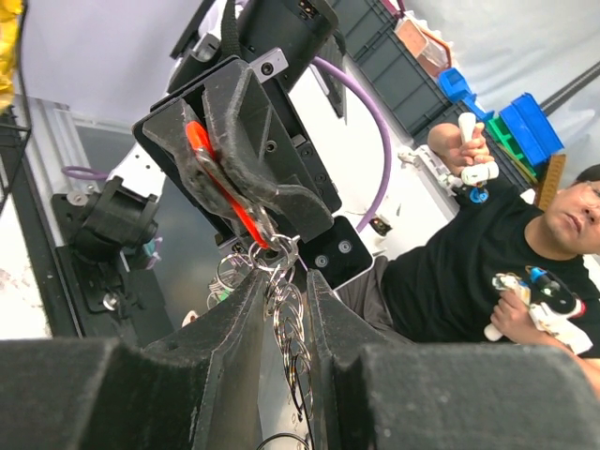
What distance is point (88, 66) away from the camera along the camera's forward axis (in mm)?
617

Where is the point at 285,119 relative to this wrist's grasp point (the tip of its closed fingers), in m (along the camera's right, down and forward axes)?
(-0.003, -0.078, 0.048)

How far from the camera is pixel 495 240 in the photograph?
2.957 feet

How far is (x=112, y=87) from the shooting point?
670 millimetres

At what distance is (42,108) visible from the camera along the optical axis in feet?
2.06

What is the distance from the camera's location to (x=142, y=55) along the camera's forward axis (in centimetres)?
64.2

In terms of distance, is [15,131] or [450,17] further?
[450,17]

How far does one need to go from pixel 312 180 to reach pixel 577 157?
2.30 m

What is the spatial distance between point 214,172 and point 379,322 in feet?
3.53

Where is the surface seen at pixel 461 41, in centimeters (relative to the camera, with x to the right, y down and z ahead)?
(95.2, -112.3, 217.4)

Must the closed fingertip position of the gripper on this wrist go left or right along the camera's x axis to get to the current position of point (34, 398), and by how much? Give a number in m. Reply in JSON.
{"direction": "left", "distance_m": 0.016}

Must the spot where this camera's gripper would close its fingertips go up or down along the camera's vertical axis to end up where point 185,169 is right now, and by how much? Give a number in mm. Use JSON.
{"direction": "up", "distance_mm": 36}

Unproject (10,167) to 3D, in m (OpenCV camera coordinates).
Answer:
(-0.421, -0.090, 0.524)

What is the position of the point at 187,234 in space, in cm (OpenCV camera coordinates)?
(-22.1, 1.0, 70.2)

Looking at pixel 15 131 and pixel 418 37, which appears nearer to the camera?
pixel 15 131

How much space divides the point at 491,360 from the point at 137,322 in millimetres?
573

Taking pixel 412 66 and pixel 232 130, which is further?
pixel 412 66

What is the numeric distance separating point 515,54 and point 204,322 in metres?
2.52

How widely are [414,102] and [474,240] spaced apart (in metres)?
1.44

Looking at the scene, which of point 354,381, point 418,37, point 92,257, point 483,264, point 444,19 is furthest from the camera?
point 444,19

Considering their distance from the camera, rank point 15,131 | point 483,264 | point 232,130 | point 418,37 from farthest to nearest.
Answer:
point 418,37 > point 483,264 > point 15,131 > point 232,130

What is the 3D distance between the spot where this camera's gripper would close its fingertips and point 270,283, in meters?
0.03

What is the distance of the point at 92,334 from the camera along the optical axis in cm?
48.0

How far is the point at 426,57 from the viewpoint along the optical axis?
2.12m

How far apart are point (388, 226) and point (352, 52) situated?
165.8cm

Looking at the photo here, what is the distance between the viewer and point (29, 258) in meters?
0.48

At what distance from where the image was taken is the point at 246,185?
105 millimetres
